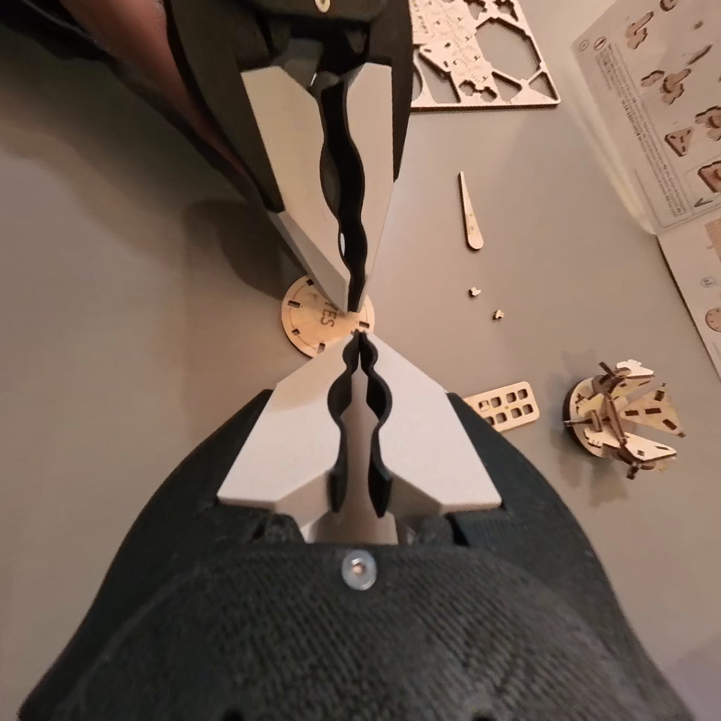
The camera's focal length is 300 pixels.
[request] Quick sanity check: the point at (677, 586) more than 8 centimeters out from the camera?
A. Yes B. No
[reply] A
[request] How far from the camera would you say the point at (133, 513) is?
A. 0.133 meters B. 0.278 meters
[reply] A
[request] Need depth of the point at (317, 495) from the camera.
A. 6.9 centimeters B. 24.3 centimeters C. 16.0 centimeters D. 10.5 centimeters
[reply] A
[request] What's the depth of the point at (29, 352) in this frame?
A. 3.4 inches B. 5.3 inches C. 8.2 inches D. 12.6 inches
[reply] B
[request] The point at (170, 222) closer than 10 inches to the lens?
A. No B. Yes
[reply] B
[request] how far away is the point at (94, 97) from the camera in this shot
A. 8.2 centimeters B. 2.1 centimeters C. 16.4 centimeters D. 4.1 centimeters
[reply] C
